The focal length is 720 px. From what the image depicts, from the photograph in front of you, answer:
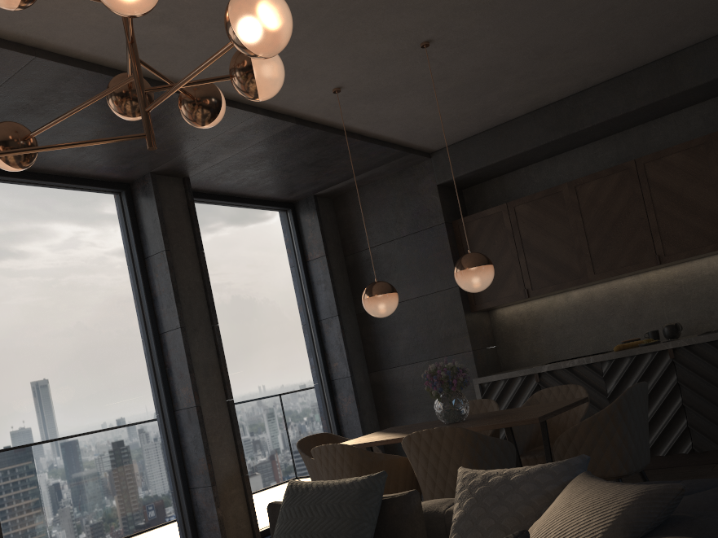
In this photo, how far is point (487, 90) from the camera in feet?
18.0

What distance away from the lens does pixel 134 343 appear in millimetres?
5394

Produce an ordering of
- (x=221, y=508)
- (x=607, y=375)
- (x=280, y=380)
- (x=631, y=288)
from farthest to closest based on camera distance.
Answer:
(x=280, y=380) → (x=631, y=288) → (x=607, y=375) → (x=221, y=508)

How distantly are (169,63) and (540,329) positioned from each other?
4026 millimetres

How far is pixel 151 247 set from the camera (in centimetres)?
558

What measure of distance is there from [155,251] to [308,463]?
6.73ft

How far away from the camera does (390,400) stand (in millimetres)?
6964

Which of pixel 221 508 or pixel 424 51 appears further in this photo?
pixel 221 508

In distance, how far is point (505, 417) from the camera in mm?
3947

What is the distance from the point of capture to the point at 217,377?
18.3 ft

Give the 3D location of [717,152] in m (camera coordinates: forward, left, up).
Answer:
(5.41, -2.67, 0.86)

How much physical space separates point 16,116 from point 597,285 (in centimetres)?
462

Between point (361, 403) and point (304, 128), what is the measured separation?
2.83 metres

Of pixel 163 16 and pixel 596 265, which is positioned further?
pixel 596 265

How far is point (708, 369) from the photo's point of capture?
17.1ft

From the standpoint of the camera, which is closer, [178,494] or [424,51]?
[424,51]

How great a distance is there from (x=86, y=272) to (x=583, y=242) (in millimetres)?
3901

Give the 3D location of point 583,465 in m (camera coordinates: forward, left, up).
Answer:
(2.37, -0.76, -0.67)

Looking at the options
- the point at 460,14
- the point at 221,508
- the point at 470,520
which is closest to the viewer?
the point at 470,520

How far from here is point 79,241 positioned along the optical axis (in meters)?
5.28

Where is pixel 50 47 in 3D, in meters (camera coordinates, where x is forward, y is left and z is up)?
(3.72, 1.52, 1.08)

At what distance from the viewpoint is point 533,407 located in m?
4.26

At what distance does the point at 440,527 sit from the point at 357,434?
4195mm
